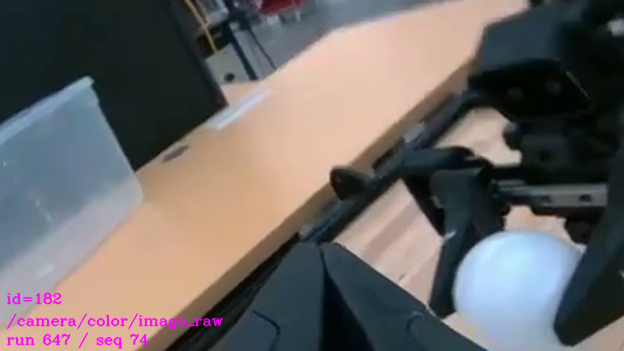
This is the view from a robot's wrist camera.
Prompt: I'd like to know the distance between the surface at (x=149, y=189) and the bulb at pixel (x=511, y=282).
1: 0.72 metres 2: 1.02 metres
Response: 2

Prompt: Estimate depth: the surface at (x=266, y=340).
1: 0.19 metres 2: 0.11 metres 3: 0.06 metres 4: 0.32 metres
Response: 3

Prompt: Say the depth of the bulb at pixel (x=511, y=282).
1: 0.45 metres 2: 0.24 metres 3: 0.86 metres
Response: 2

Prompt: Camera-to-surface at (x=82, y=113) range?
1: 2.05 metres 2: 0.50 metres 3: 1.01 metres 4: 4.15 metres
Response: 3

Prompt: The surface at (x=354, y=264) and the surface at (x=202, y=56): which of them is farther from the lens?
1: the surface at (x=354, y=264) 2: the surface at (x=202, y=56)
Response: 2

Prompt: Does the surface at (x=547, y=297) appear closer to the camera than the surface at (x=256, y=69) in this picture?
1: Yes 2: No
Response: 1

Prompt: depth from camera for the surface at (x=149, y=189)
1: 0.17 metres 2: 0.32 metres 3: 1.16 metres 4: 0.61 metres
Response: 3

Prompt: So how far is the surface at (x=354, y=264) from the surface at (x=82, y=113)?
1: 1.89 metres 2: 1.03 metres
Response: 2

